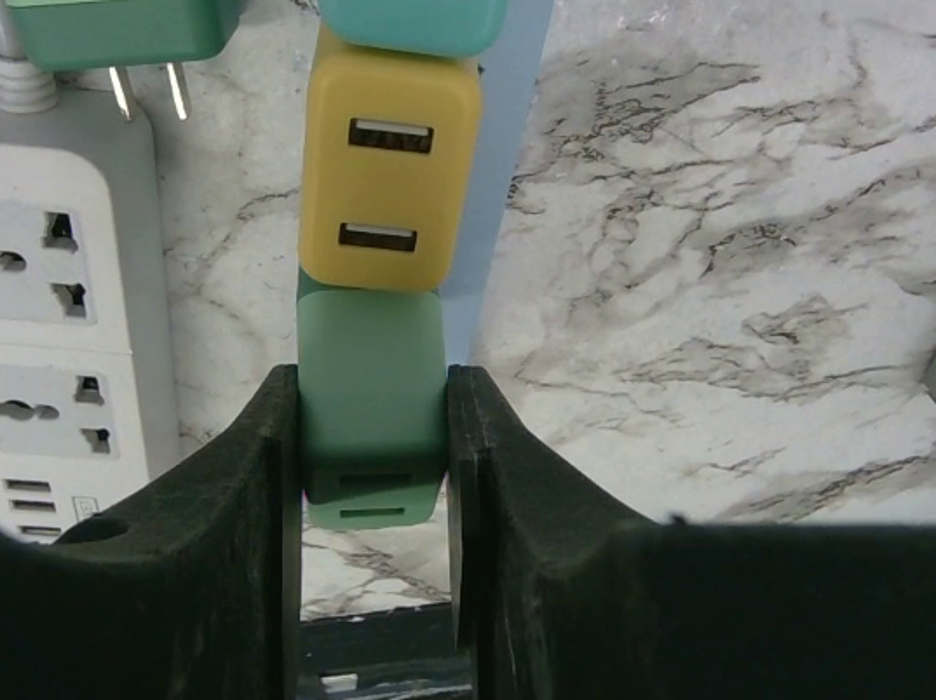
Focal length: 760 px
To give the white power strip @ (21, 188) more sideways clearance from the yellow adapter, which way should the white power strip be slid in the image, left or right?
left
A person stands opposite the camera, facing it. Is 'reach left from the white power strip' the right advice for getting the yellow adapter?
yes
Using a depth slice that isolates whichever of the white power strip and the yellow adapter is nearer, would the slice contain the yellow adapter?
yes
